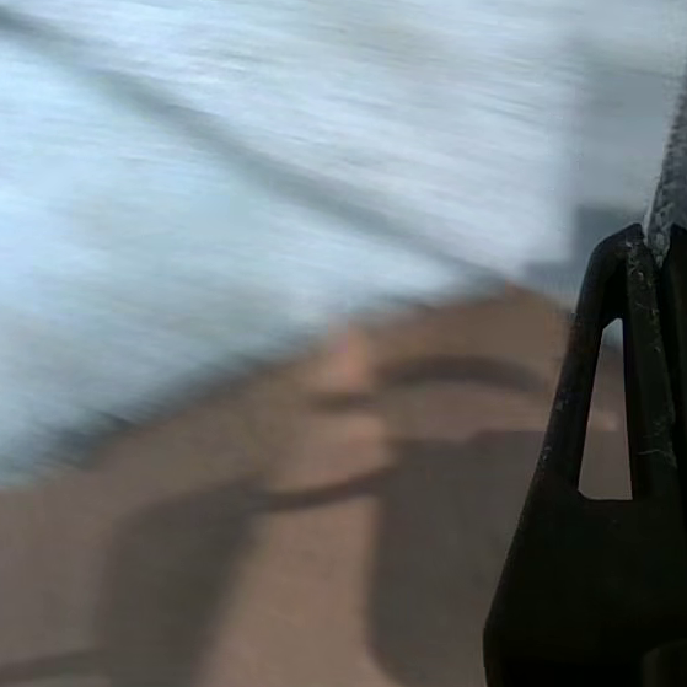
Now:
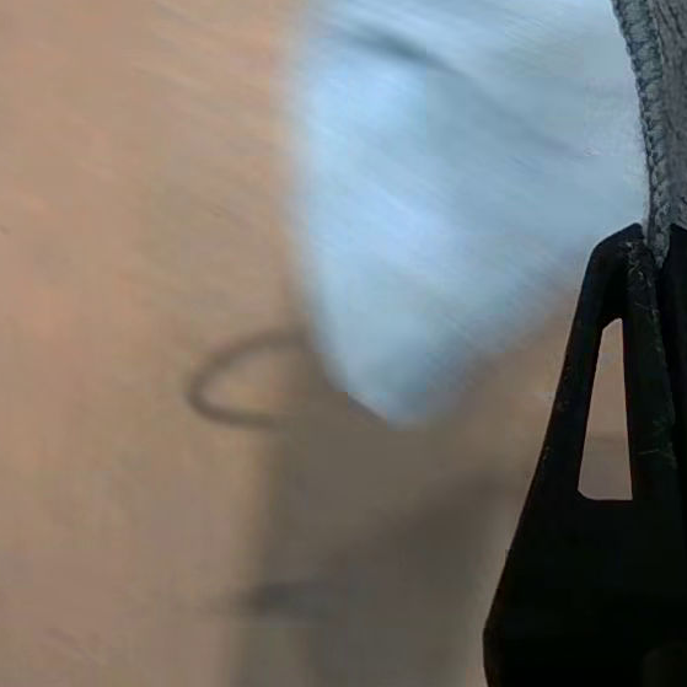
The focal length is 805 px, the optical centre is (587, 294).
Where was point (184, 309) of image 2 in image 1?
out of view
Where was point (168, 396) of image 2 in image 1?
out of view
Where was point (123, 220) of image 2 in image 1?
out of view
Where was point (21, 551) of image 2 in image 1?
out of view
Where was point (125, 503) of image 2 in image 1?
out of view
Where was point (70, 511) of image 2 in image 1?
out of view
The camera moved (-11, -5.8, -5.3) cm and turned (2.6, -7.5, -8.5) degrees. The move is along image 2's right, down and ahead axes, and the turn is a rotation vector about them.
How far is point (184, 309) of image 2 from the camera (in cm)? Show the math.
In image 1: out of view, so can't triangulate
Depth by eye ≈ 26.9 cm
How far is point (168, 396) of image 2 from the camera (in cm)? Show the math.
In image 1: out of view, so can't triangulate
Depth by eye ≈ 28.0 cm
